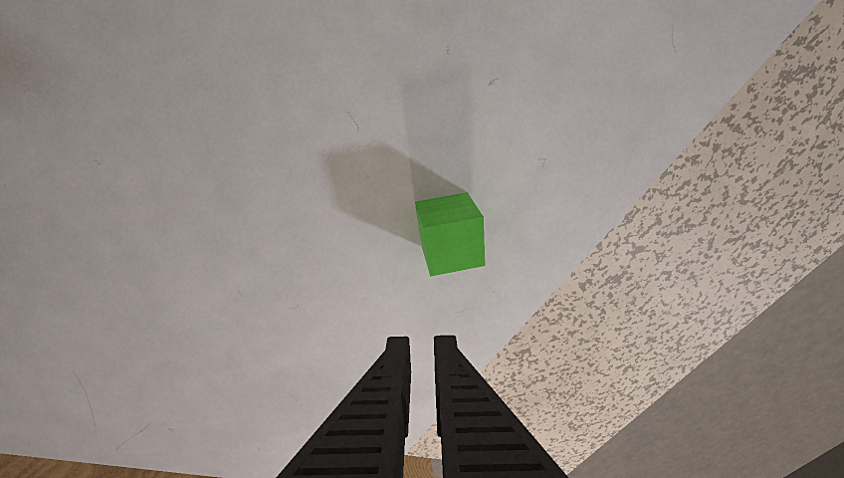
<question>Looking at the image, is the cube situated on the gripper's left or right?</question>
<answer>Right.</answer>
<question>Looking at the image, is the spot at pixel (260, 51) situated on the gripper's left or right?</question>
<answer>Left.</answer>
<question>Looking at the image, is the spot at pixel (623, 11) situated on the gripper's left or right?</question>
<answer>Right.</answer>
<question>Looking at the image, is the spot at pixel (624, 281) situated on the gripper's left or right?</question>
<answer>Right.</answer>
